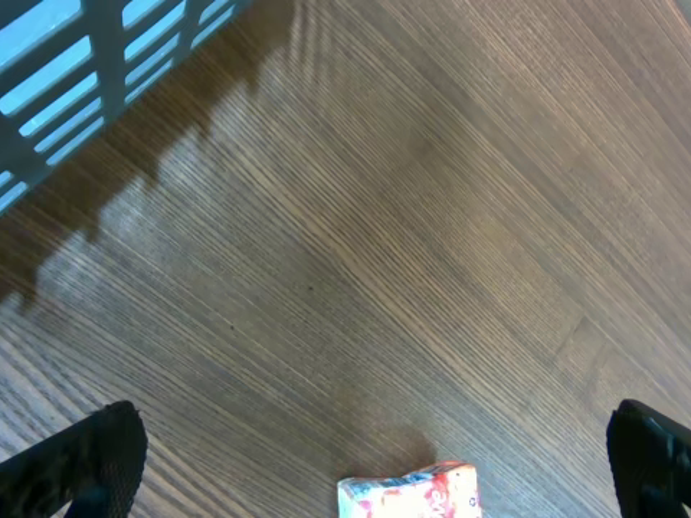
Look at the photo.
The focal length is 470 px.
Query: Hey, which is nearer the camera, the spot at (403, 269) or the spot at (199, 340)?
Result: The spot at (199, 340), by the look of it.
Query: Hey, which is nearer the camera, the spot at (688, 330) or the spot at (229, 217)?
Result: The spot at (229, 217), by the look of it.
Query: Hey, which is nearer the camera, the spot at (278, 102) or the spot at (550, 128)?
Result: The spot at (278, 102), by the look of it.
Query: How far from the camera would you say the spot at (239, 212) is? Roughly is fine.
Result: Approximately 25cm.
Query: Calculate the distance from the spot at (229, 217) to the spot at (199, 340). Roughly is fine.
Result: Just about 6cm.
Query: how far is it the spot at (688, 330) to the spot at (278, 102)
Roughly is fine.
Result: approx 36cm
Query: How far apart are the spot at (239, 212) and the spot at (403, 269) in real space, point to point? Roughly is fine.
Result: ~10cm
